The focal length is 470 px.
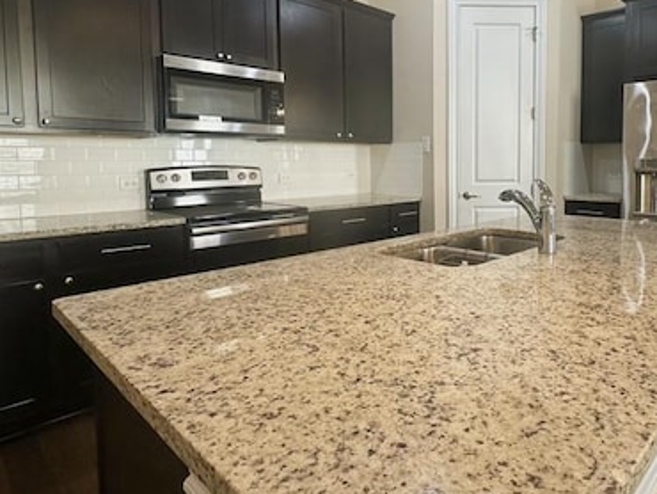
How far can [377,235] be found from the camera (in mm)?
3463

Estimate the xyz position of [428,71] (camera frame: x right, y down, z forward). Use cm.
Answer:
(80, -138, 348)

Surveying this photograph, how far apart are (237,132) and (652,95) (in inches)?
113

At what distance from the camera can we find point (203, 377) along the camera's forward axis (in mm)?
718

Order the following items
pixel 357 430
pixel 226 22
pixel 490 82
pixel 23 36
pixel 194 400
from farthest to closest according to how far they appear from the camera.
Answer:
1. pixel 490 82
2. pixel 226 22
3. pixel 23 36
4. pixel 194 400
5. pixel 357 430

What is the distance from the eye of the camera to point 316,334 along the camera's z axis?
848 millimetres

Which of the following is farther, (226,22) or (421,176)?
(421,176)

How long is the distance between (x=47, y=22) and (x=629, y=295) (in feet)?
8.77

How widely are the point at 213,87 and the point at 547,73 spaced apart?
2.42 metres

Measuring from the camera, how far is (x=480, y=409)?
0.57 meters

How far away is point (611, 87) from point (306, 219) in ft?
8.87

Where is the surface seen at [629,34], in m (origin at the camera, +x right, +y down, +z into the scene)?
(2.25, -1.59, 3.02)

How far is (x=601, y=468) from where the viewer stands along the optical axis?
444 mm

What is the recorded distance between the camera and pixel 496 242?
1861 mm

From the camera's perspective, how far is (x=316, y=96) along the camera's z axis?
3381mm

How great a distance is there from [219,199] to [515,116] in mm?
2271

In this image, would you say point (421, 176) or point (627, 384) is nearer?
point (627, 384)

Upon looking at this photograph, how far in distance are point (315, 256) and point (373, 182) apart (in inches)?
106

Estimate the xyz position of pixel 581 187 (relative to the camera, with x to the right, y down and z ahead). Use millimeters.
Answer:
(2245, -523, 3801)

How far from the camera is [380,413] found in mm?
580

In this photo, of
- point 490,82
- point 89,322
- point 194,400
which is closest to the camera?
point 194,400

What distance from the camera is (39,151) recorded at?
2.64 metres

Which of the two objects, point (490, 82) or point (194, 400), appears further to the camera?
point (490, 82)
